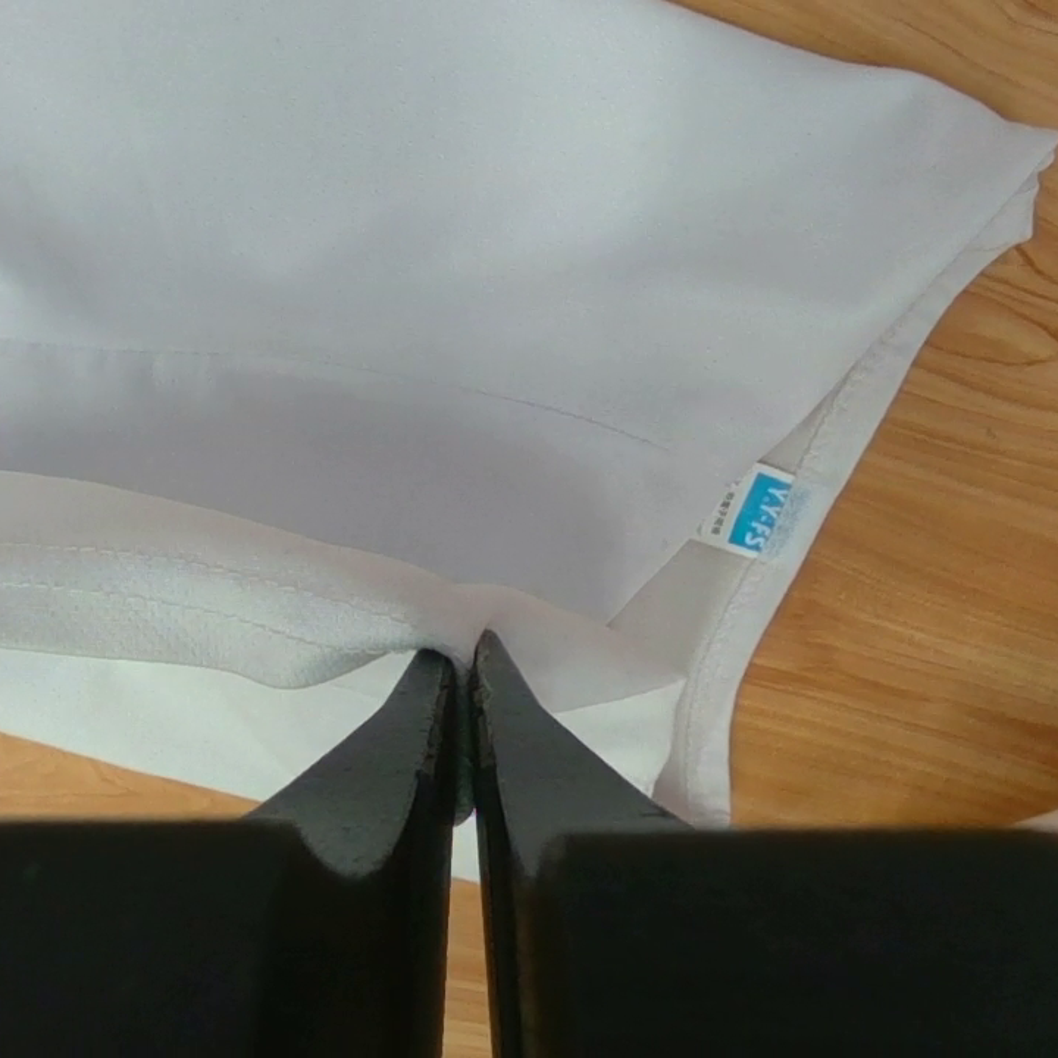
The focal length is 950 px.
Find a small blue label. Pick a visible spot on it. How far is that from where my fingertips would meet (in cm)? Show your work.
Where the fingertips would meet: at (467, 635), depth ≈ 14.9 cm
Small blue label: at (767, 497), depth ≈ 24.7 cm
Ahead = object depth − fingertip depth = 24.7 − 14.9 = 9.8 cm
Right of the fingertips ≈ 7.8 cm
Down from the fingertips ≈ -2.5 cm
Distance = √(ahead² + right² + down²) = √(9.8² + 7.8² + (-2.5)²) = 12.8 cm
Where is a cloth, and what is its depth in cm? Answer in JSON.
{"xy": [166, 354], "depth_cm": 23.3}
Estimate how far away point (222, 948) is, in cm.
3.1
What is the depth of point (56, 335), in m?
0.230
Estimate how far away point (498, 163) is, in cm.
21.7
